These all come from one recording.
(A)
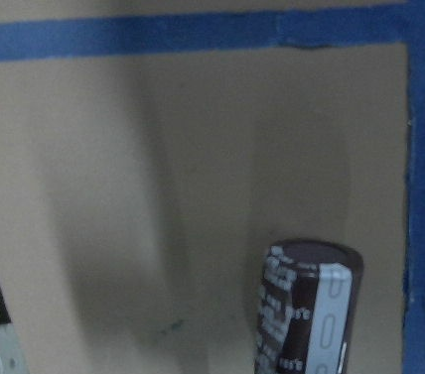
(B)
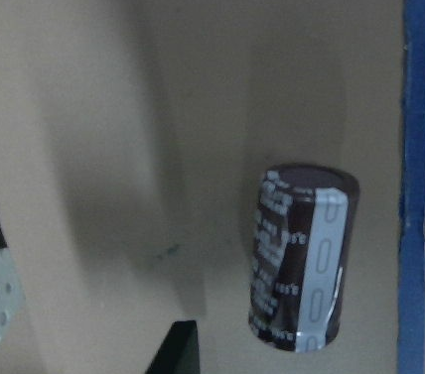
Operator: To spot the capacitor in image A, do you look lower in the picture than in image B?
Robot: yes
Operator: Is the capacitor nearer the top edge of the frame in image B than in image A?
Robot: yes
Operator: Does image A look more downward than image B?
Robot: no
